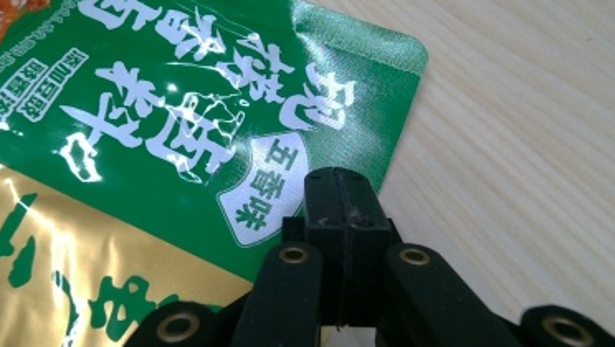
Need depth of the surface at x=86, y=14 from the camera.
Options: 238 millimeters | 123 millimeters
123 millimeters
how far is the surface at x=95, y=121 from the surface at x=171, y=129 in real life
Options: 23 millimeters | 42 millimeters | 12 millimeters
23 millimeters
checking depth order, the surface at x=71, y=301 or the surface at x=415, y=205 nearer the camera?
Options: the surface at x=71, y=301 | the surface at x=415, y=205
the surface at x=71, y=301
Is the surface at x=95, y=121 less than 50 millimeters away from where the picture was taken?
Options: Yes | No
No
